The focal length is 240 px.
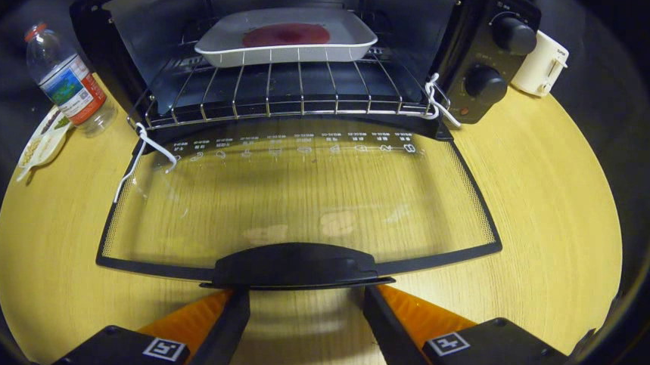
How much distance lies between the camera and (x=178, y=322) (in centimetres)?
8.2

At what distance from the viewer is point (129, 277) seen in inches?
4.91

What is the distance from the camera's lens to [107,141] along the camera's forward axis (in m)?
0.178

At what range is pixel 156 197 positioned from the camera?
0.161 metres

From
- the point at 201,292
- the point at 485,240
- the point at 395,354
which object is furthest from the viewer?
the point at 485,240

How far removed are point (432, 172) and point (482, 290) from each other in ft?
0.424

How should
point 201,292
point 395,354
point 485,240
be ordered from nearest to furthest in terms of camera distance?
point 395,354
point 201,292
point 485,240

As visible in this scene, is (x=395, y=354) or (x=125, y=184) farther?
(x=125, y=184)

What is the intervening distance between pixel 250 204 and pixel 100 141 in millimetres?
206

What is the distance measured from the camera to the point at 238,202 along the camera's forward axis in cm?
16.6

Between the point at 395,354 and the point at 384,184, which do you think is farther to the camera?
the point at 384,184

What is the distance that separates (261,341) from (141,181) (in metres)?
0.172

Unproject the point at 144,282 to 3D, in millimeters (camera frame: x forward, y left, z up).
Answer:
(127, 130, -85)

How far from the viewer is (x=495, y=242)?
0.177m

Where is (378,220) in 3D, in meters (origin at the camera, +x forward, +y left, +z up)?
(0.169, -0.039, -0.031)

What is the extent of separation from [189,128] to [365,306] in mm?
210

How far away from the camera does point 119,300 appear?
0.111 metres

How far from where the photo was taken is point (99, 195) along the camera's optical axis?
150mm

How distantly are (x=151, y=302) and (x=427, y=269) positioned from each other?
7.98 inches

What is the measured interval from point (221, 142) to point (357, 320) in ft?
0.626

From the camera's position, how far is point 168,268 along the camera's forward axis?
0.444ft

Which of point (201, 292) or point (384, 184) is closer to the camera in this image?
point (201, 292)

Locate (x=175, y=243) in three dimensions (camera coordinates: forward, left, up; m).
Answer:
(0.147, 0.107, -0.051)
